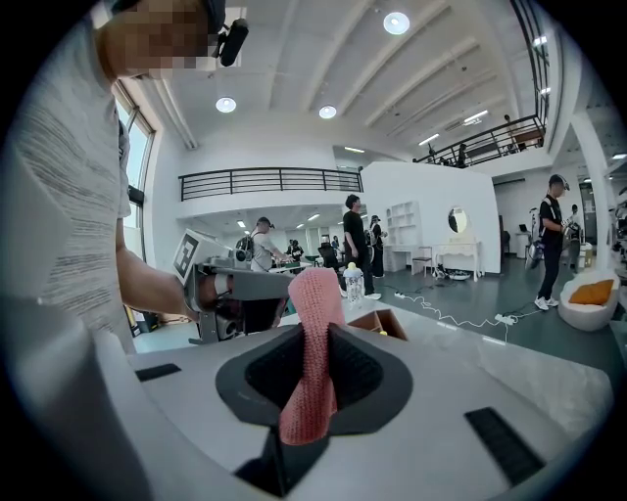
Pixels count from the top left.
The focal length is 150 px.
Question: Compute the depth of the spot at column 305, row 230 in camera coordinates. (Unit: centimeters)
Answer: approximately 626.0 cm

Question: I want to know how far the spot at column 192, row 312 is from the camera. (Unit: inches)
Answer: approximately 5.9 in

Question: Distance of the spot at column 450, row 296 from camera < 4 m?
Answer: yes

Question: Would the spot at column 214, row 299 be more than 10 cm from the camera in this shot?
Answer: yes

